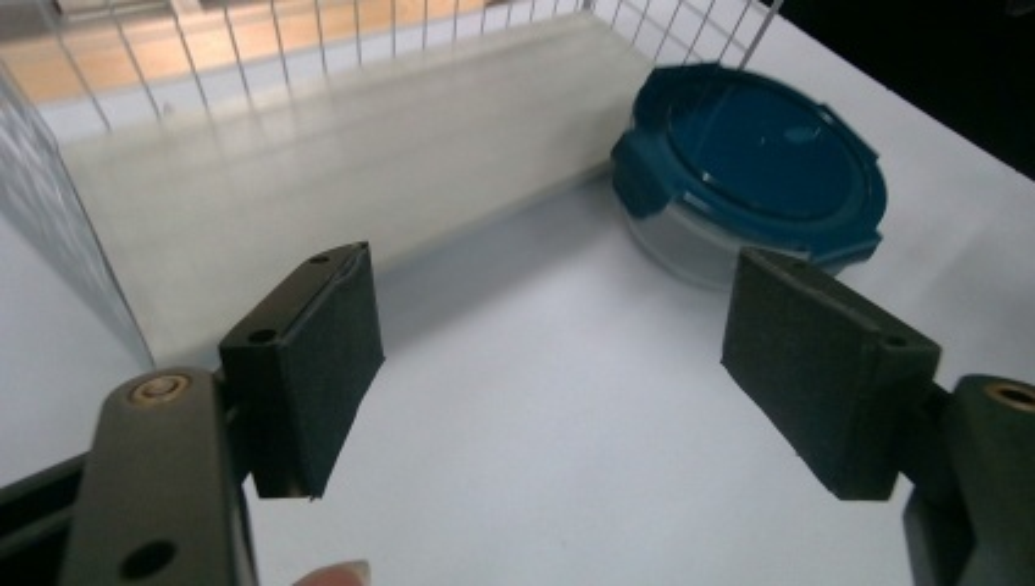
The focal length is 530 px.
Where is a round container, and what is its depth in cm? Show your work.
Pixel: (743, 152)
Endpoints: (613, 174), (882, 174)
Apparent span = 882 - 613 = 269 px
True span ≈ 15.4 cm
Depth = focal length * true span / apparent span = 530 * 15.4 / 269 = 30.3 cm
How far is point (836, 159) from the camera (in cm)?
29.7
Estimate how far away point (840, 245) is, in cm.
25.9
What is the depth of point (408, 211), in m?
0.292
